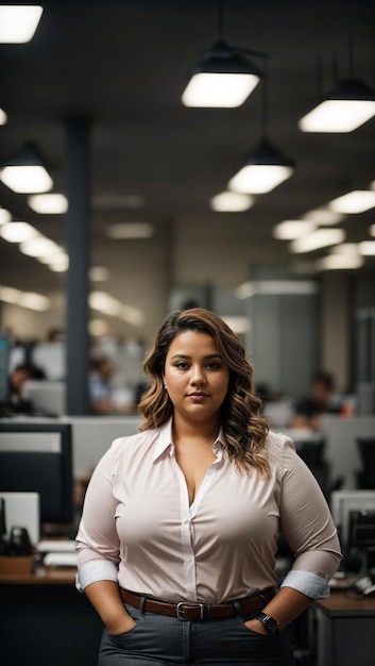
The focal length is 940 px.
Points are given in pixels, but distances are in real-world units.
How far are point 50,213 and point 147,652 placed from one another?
642 cm

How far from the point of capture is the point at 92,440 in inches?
224

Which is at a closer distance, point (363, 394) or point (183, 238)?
point (363, 394)

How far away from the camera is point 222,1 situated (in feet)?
17.3

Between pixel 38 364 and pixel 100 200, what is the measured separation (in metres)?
2.33

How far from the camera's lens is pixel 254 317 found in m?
15.1

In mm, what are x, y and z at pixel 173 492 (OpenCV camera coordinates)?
(-34, 397, 2336)

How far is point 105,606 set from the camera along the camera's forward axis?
7.73 feet

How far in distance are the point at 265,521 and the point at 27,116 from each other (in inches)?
244

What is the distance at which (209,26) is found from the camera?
5.78 meters

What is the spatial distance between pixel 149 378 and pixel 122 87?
4948 mm

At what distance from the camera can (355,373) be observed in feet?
51.8

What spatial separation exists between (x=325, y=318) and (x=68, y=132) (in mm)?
8618

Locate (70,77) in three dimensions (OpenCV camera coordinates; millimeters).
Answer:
(-851, -1861, 6816)

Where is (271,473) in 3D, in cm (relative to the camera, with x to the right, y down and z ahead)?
(21, 36, 238)

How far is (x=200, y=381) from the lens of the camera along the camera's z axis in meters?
2.35

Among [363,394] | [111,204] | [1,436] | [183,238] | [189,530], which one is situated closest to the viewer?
[189,530]

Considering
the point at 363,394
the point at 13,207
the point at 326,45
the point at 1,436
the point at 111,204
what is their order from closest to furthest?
the point at 1,436, the point at 13,207, the point at 326,45, the point at 363,394, the point at 111,204

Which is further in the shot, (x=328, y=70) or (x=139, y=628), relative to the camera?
(x=328, y=70)

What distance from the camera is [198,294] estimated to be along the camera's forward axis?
1480cm

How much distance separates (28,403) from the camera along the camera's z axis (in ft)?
20.1

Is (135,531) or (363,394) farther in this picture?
(363,394)

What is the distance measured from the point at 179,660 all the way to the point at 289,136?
22.7 feet
